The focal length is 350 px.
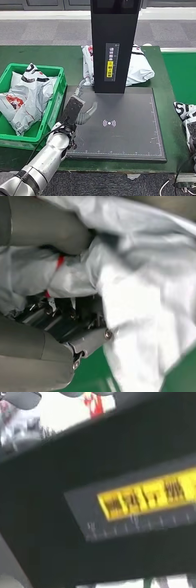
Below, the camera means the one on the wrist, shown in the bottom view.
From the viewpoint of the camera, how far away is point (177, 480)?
266 millimetres

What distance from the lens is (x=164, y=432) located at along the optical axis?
0.831 ft

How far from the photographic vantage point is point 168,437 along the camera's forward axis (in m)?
0.25

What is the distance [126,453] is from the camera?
26.8 centimetres

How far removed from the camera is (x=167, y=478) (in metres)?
0.27

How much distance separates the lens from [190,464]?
0.26 meters

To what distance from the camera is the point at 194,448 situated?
0.25 meters

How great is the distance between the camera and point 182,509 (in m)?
0.28
